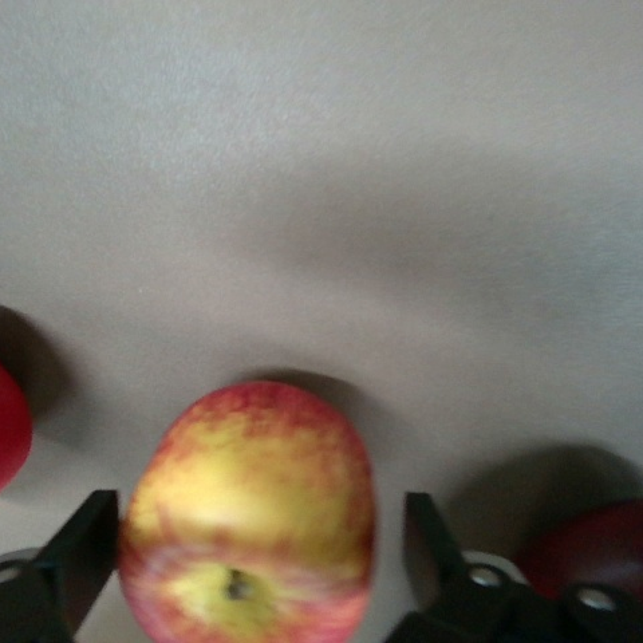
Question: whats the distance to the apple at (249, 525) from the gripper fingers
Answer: about 53 mm

